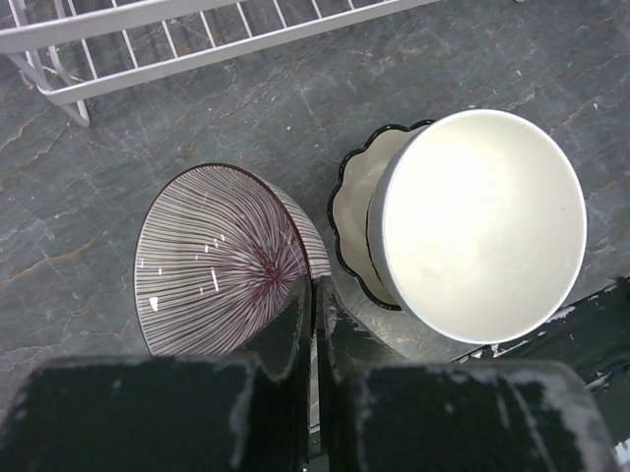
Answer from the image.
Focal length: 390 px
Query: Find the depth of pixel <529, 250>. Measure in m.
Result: About 0.20 m from the camera.
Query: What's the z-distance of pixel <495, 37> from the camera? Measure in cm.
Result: It's about 34 cm away.
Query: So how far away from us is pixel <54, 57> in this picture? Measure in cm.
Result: I'd estimate 26 cm.
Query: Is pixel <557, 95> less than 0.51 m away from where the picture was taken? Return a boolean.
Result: true
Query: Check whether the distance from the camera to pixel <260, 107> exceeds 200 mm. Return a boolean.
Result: true
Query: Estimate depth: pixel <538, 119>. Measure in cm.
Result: Around 34 cm.
